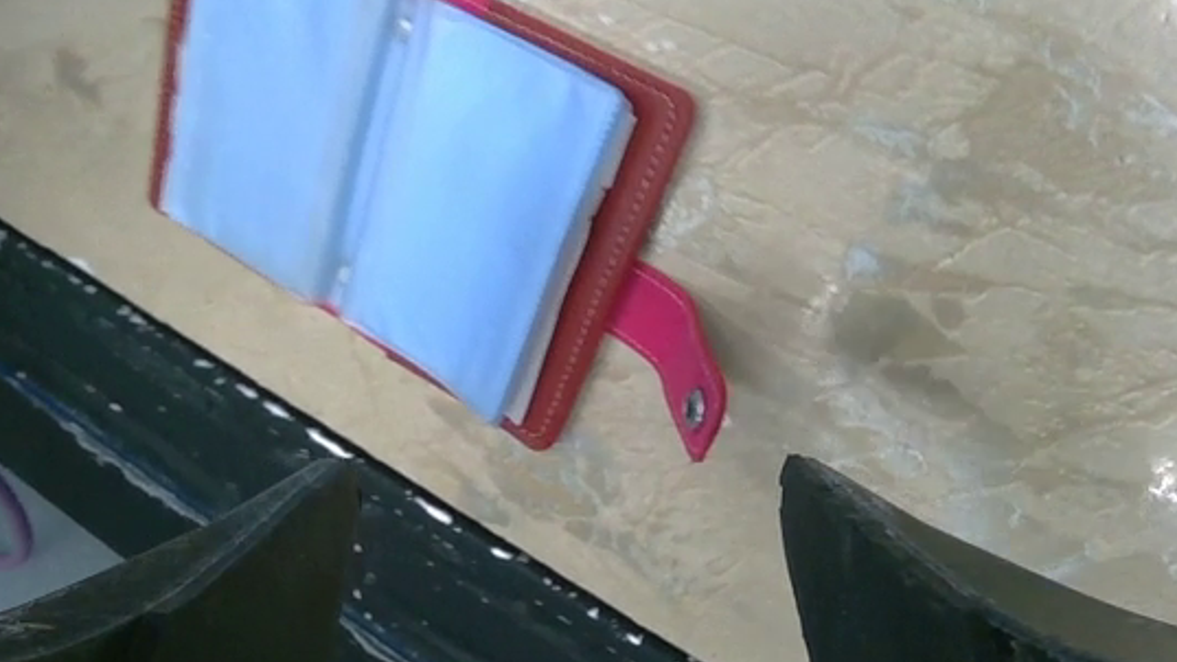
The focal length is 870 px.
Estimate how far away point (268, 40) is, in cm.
23.2
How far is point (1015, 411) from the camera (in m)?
0.185
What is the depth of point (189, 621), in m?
0.084
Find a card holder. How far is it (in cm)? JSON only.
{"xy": [426, 158], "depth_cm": 22.0}
